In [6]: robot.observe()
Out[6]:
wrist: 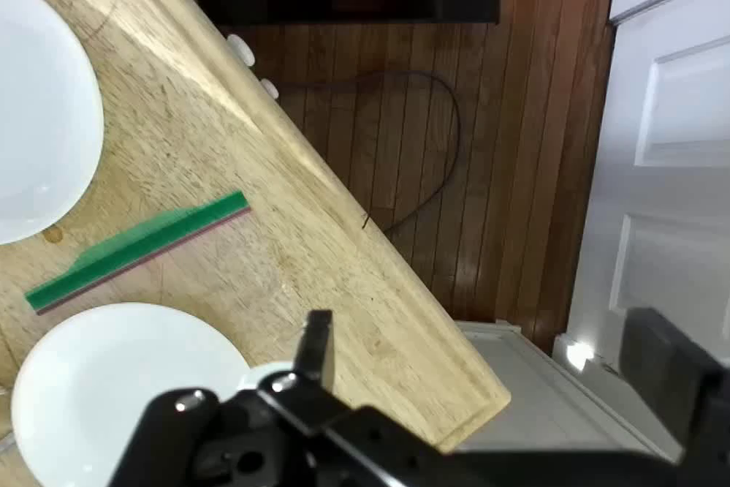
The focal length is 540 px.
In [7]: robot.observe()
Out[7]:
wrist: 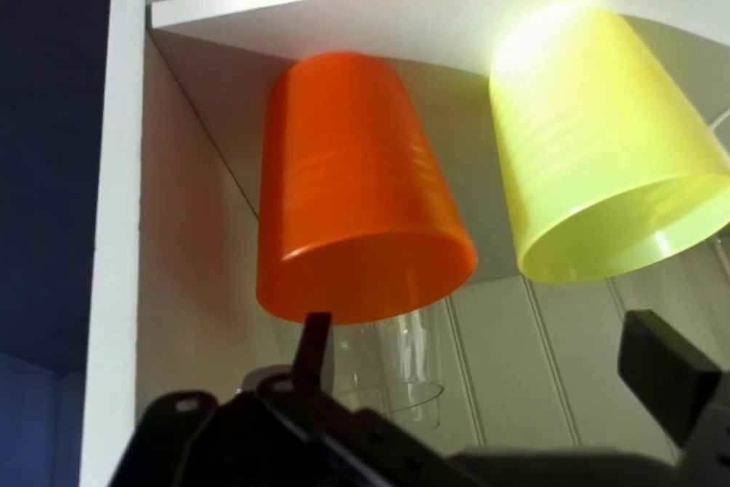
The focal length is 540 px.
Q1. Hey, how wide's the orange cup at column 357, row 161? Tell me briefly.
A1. About 6.4cm, judging by the image.

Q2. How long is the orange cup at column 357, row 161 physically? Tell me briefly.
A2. Around 10.2cm, longest side.

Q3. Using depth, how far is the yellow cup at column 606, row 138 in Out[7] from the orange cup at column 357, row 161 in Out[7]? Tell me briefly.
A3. Roughly 7.8cm in a straight line.

